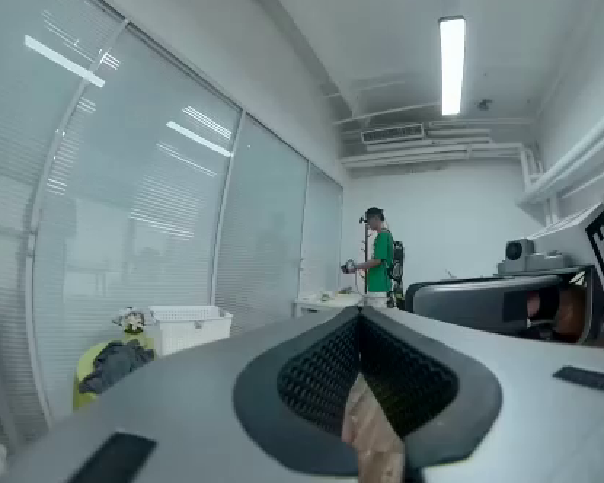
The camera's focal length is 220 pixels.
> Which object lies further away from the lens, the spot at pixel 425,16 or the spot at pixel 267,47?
spot at pixel 267,47
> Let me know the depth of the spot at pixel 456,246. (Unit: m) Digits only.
2.64
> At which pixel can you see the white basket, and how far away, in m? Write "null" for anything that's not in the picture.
191,326, 0.98 metres
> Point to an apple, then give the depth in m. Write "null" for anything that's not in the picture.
null
